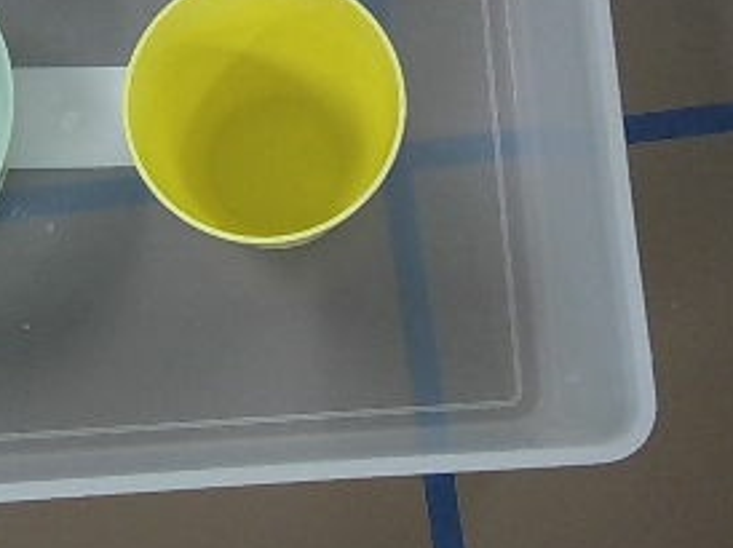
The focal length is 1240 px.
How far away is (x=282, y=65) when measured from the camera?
1.281ft

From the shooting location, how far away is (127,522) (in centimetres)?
40.0

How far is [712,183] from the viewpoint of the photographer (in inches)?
16.62

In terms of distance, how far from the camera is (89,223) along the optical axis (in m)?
0.41

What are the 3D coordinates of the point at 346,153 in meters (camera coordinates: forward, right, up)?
(0.407, -0.007, 0.040)

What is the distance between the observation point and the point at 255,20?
361 millimetres

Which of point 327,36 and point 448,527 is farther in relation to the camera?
point 448,527

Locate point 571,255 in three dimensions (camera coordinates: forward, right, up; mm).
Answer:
(363, 59, 6)

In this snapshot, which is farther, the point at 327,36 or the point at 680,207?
the point at 680,207

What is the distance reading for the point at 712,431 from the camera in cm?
41.2

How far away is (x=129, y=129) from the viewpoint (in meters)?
0.34

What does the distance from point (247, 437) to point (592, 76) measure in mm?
162

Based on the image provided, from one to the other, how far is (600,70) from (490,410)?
0.13m

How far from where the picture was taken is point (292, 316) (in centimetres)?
41.1

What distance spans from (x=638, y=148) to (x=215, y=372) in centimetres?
16.1

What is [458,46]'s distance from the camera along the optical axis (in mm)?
425

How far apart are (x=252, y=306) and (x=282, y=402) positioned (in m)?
0.03

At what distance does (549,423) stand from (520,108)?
106 mm

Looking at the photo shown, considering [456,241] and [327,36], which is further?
[456,241]

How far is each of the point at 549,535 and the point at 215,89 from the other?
0.18 m

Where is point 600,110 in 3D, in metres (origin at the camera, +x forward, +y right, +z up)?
(0.325, 0.061, 0.043)
